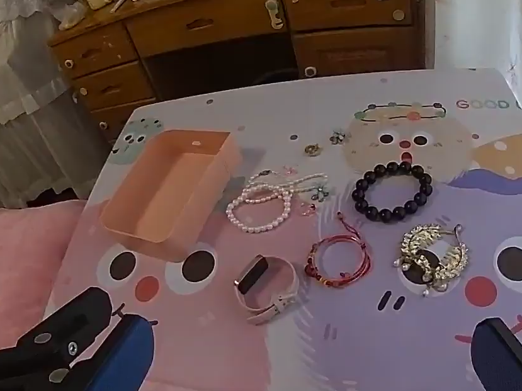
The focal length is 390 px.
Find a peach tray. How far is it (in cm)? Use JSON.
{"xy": [160, 209], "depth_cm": 51.0}
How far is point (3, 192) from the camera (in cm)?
151.0
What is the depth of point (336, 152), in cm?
51.6
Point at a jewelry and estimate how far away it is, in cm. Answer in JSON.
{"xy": [390, 167], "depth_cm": 46.9}
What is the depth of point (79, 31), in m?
1.014
